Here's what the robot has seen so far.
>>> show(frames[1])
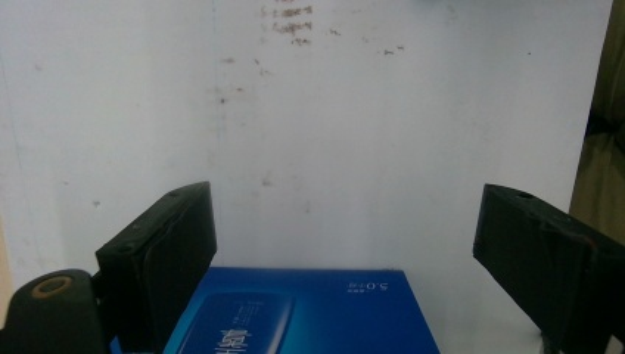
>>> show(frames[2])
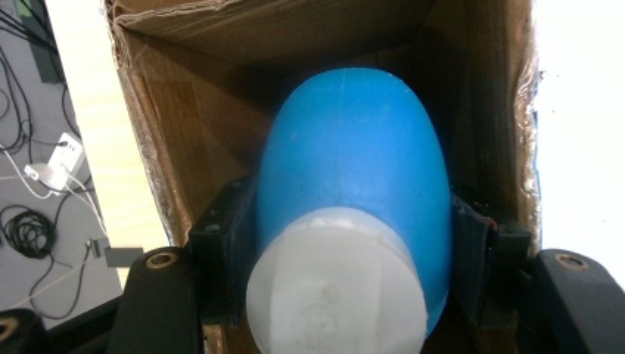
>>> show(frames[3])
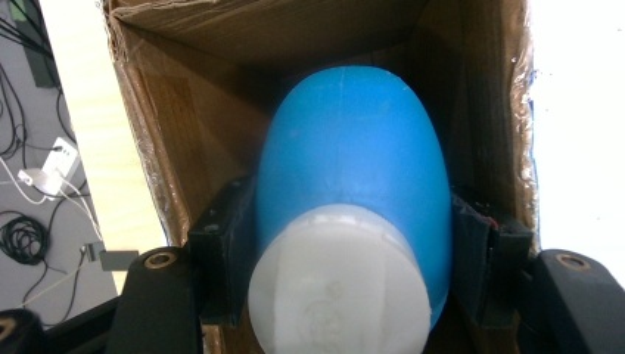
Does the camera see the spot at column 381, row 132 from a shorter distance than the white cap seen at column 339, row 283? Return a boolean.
false
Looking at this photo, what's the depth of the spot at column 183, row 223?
82 mm
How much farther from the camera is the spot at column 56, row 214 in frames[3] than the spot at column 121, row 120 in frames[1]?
880 mm
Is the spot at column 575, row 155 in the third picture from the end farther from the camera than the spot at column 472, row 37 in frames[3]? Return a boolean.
true
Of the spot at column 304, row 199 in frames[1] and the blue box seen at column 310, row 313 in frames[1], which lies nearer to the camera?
the blue box seen at column 310, row 313 in frames[1]
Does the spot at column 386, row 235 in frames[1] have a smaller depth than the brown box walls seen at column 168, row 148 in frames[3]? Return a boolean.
false
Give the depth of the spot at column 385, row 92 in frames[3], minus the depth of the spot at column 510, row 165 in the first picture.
-171 mm
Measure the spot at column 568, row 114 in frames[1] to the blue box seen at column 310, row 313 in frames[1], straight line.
253 mm
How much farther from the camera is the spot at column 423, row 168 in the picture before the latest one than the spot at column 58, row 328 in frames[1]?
30 mm
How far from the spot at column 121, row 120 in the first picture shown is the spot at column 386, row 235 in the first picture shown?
245 mm
